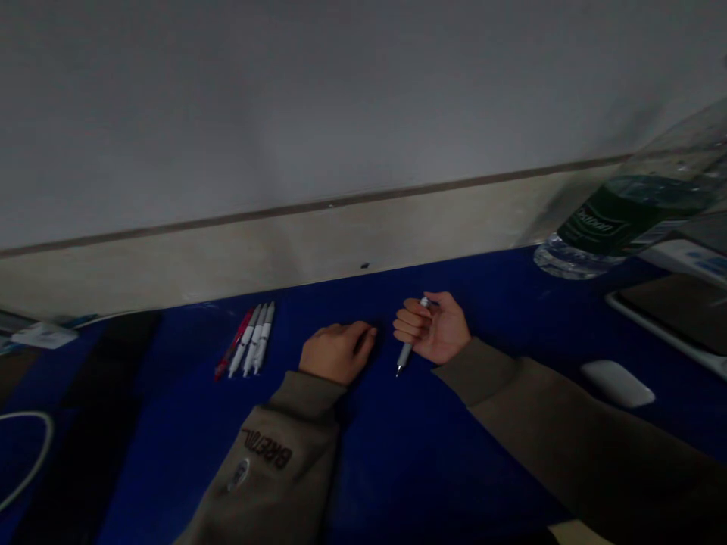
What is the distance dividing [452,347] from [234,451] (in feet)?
0.904

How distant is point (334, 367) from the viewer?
27.9cm

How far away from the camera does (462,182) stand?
34.2 cm

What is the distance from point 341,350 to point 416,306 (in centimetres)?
12.4

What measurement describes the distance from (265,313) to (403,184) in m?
0.325

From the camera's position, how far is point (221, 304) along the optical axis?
41.5 centimetres

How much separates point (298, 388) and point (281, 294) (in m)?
0.213

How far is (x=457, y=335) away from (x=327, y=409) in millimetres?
181

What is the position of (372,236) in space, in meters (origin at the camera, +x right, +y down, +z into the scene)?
(0.013, -0.074, 0.381)

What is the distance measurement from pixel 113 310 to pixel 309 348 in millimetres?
386

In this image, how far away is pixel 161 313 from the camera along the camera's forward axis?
16.16 inches

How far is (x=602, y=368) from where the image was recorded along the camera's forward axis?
0.302 meters

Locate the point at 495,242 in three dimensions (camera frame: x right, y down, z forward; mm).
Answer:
(245, -74, 478)

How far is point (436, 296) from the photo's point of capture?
1.094ft

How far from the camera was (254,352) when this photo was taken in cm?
34.0

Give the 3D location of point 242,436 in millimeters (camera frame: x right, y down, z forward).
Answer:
(-127, 228, 248)

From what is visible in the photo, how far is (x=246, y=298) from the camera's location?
1.390 ft

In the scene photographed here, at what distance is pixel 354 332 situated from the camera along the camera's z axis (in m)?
0.310
